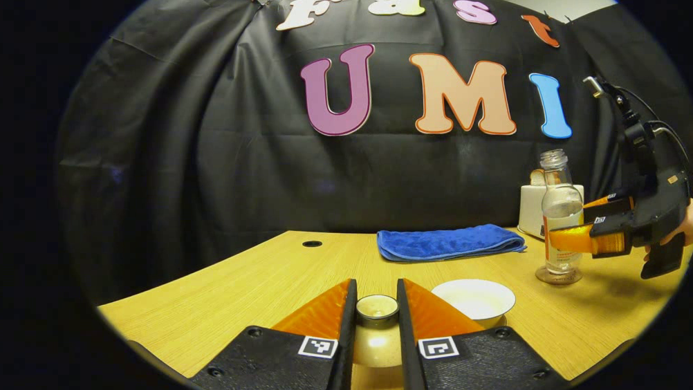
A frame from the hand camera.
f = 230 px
How far into the scene is the spot at x=398, y=115, counting from the camera? Roughly is fine.
Answer:
Its depth is about 607 mm.
how far the spot at x=494, y=82 from the spot at x=398, y=115
Roughly is fine.
Answer:
It's about 358 mm.
Judging from the image, how far is the spot at x=463, y=68 from the spot at x=257, y=205? Roughly is fine.
Answer:
858 mm or so.
What distance is there between the spot at x=298, y=185 and the spot at x=268, y=172? Roughly is fine.
Answer:
Roughly 115 mm.
